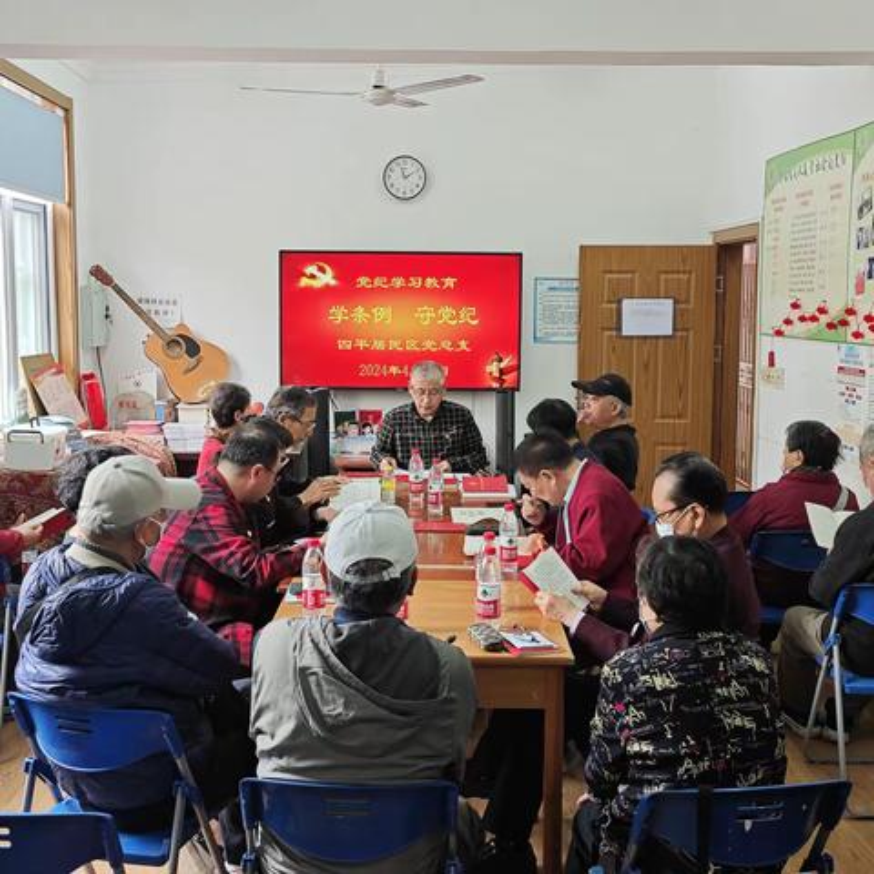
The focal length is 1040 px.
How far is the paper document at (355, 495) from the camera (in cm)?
451.0
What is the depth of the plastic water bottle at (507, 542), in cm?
347.9
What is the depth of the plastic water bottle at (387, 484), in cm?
464.5
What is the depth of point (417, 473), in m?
4.766
